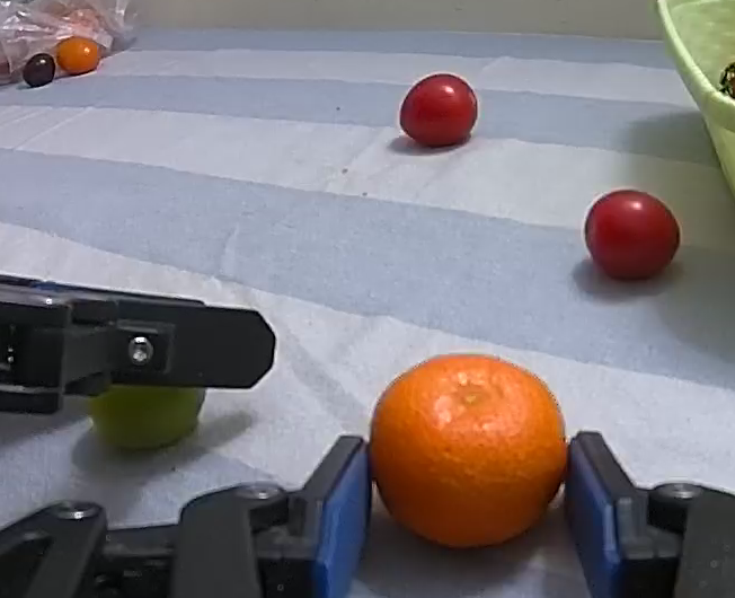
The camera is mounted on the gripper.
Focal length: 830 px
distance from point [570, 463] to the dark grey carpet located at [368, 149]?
I'd need a view that shows the dark grey carpet, and this one doesn't.
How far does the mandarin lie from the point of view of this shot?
Depth: 124 millimetres.
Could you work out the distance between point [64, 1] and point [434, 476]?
~568 millimetres
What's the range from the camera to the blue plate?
I can't spot any blue plate.
